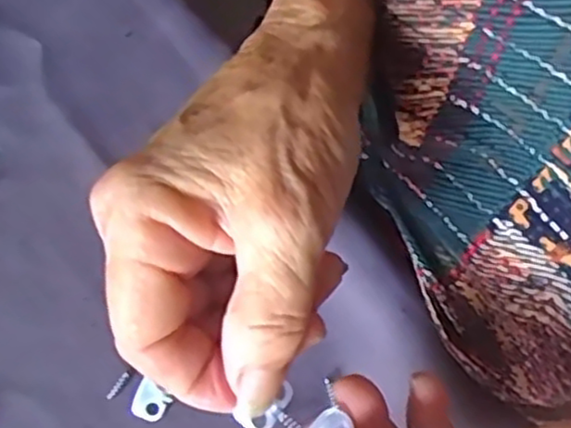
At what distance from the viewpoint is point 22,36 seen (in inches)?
12.83

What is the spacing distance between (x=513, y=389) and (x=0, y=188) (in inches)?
8.67

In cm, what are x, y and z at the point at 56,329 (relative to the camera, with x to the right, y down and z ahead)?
(-9.0, 4.5, 27.6)

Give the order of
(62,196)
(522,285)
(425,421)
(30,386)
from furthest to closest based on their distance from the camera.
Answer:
(62,196)
(30,386)
(522,285)
(425,421)

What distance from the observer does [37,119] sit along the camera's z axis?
310mm

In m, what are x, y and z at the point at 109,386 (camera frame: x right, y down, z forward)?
(-0.067, 0.066, 0.267)

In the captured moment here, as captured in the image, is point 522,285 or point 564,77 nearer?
point 564,77

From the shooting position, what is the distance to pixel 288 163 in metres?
0.19

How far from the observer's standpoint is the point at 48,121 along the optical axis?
310 millimetres

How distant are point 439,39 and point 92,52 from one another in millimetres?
175

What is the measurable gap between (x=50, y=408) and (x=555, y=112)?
205mm

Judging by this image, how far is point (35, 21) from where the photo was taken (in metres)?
0.33

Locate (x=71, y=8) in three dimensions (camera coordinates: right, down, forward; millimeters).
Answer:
(-102, -98, 337)

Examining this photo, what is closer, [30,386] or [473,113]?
[473,113]

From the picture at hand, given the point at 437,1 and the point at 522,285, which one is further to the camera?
the point at 522,285

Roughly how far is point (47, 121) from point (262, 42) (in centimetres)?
14.1

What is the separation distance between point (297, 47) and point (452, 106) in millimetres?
62

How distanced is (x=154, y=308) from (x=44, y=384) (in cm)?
10.3

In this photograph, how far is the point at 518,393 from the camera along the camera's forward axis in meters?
0.25

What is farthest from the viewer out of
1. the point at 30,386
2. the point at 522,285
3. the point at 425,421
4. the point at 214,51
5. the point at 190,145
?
the point at 214,51

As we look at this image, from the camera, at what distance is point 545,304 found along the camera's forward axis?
240 mm

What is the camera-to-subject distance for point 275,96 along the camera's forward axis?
0.19 meters

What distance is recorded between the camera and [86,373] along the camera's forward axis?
0.27m
